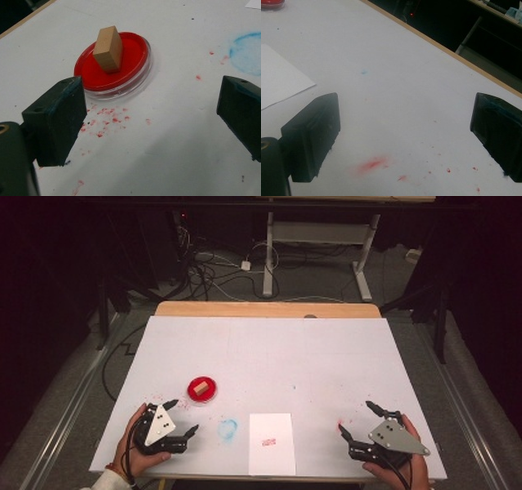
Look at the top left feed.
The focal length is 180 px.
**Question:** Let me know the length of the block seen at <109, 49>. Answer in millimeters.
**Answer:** I make the block seen at <109, 49> about 41 millimeters.

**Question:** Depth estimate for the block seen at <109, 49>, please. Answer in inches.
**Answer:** Estimated at 5.6 inches.

